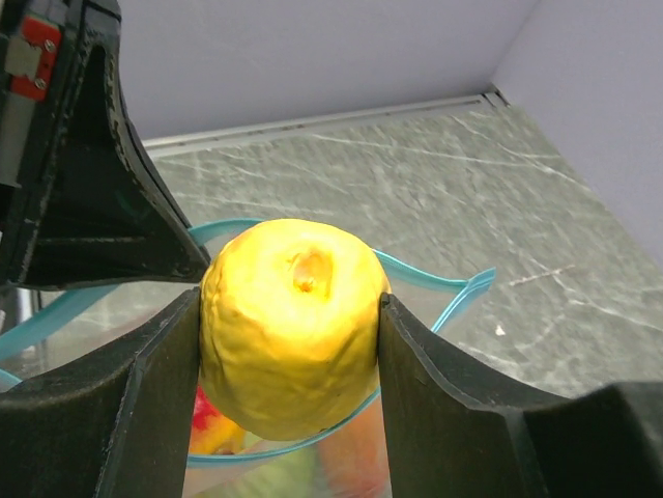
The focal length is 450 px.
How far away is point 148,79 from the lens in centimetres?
51.0

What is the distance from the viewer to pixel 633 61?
0.573m

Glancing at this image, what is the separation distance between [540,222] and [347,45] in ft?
1.126

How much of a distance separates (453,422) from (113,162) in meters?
0.137

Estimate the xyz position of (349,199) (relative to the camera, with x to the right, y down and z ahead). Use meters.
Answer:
(0.021, -0.060, 0.551)

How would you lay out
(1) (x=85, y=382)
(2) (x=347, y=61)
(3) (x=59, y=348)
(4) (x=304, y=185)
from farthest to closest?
(2) (x=347, y=61) → (4) (x=304, y=185) → (3) (x=59, y=348) → (1) (x=85, y=382)

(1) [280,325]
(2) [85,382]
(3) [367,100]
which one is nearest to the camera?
(2) [85,382]

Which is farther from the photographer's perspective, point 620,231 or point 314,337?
point 620,231

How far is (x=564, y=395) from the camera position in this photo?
1.543 ft

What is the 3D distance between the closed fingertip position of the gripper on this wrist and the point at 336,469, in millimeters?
281

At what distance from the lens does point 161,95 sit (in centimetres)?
53.6

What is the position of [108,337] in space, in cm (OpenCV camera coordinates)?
(-20.4, 8.1, 39.9)

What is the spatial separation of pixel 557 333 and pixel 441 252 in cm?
15.4

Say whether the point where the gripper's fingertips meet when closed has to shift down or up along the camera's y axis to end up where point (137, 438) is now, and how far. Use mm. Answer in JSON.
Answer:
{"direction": "down", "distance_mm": 17}

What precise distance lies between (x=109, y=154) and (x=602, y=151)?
67.0 centimetres

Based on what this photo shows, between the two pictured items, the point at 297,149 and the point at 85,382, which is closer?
the point at 85,382

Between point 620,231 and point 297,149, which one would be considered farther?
point 620,231

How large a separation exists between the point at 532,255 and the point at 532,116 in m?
0.278

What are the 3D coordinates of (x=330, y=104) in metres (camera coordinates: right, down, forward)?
(-0.002, -0.214, 0.666)

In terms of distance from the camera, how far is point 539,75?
697mm

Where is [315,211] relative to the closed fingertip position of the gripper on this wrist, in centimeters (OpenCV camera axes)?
(-0.7, -6.3, 38.2)

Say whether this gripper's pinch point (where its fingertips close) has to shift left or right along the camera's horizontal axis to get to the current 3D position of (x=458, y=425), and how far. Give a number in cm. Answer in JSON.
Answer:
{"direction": "right", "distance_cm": 3.1}

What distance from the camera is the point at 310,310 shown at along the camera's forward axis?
125 mm

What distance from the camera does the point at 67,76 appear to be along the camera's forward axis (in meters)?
0.117

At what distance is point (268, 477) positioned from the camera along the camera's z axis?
0.363m

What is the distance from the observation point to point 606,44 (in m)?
0.597

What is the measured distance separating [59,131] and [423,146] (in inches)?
21.97
